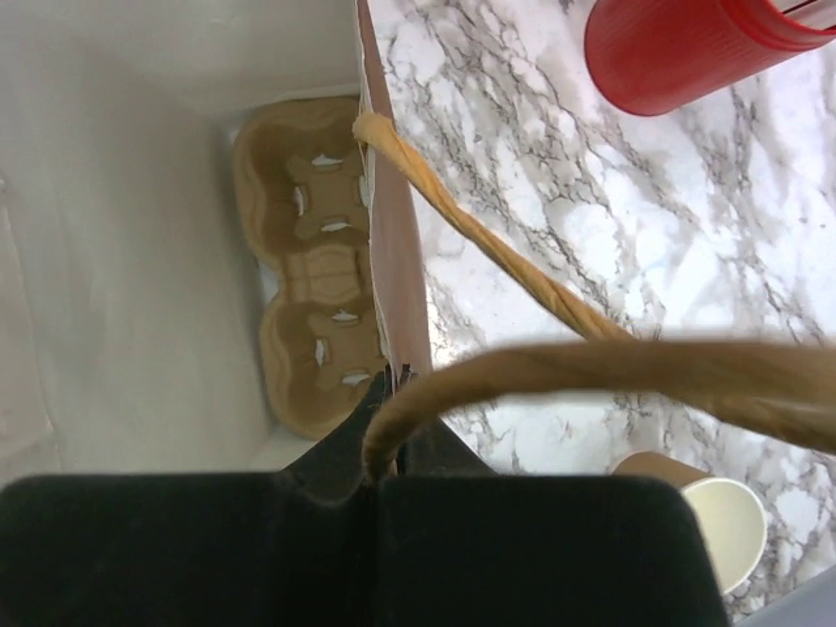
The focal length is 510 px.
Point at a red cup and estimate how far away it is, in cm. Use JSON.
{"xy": [657, 52], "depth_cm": 32.7}
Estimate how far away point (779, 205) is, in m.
0.435
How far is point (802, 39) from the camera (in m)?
0.266
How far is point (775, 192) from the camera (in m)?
0.433
